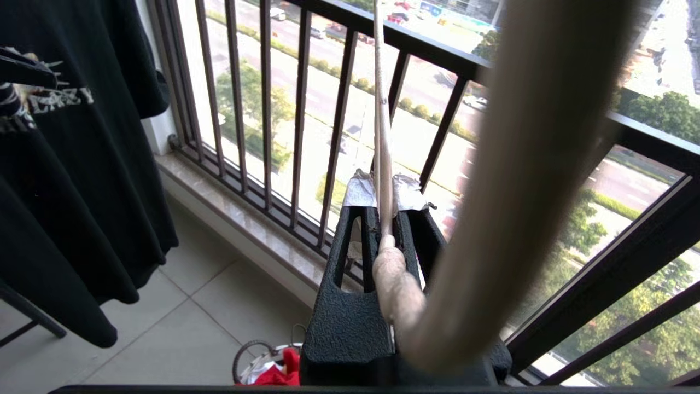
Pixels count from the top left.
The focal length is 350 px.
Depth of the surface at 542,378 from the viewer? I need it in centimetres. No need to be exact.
95 centimetres.
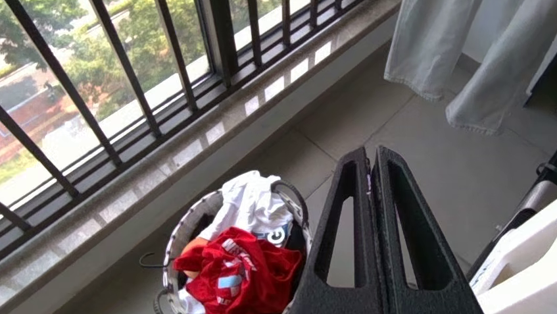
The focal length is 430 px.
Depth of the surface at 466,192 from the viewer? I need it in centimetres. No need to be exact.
154 centimetres.
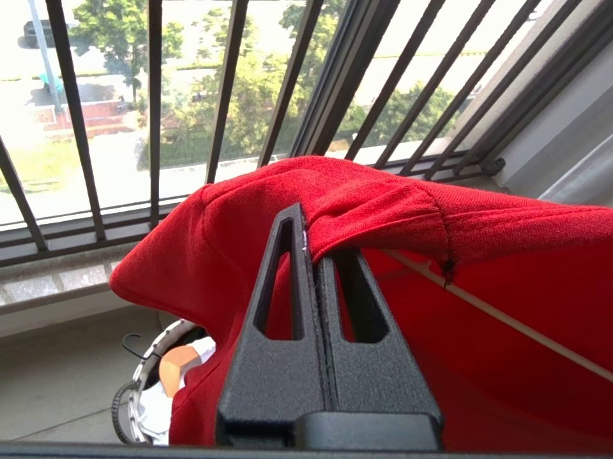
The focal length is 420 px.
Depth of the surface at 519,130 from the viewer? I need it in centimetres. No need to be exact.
144 centimetres.
